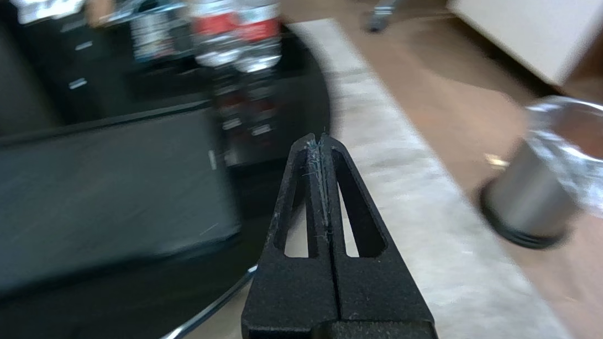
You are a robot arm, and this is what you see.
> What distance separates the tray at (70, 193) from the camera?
about 41.1 cm
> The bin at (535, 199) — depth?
about 86.7 cm
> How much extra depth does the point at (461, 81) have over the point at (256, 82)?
about 82.1 cm
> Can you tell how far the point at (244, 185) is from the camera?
about 43.2 cm
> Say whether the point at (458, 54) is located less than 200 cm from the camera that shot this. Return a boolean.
true
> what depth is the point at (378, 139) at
about 118.3 cm
